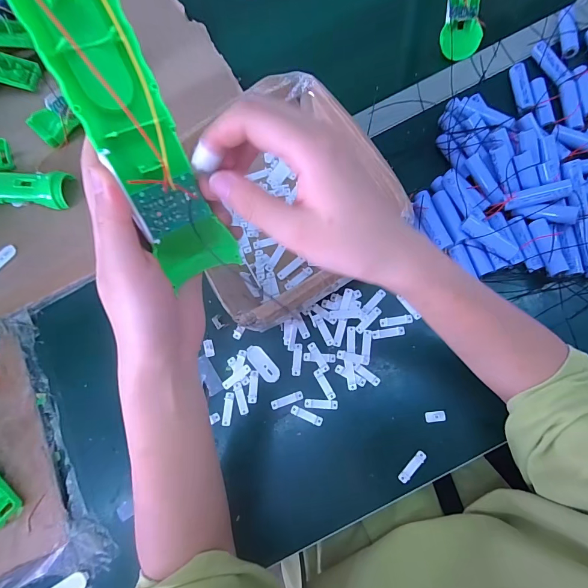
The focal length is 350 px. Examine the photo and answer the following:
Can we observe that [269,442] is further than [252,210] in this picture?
Yes

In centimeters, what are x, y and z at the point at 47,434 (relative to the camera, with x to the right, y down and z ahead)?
(-28.7, 16.8, 42.3)

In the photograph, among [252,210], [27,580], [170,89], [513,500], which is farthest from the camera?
[170,89]

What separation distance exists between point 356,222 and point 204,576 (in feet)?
0.972

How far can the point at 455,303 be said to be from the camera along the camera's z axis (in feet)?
0.712

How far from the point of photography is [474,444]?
332mm

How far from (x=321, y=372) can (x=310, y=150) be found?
0.268m

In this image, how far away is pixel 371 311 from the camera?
40.0 centimetres

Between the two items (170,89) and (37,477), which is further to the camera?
(170,89)

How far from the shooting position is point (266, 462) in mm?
374

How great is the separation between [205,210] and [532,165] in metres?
0.377

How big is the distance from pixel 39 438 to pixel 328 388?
34.2 cm

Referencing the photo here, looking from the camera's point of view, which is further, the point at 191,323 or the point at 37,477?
the point at 37,477

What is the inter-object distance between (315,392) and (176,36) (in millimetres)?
569

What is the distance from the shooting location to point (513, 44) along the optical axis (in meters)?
0.465

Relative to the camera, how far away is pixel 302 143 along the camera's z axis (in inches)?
6.89

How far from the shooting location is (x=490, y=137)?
15.61 inches

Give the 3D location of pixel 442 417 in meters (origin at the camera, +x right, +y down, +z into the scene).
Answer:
(0.161, 0.133, 0.349)

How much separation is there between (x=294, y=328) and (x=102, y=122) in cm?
27.0

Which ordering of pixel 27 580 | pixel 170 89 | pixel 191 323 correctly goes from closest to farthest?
1. pixel 191 323
2. pixel 27 580
3. pixel 170 89

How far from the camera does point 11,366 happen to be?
0.460 m

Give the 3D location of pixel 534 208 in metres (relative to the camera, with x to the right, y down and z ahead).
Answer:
(0.275, -0.096, 0.381)

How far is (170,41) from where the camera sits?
1.888ft
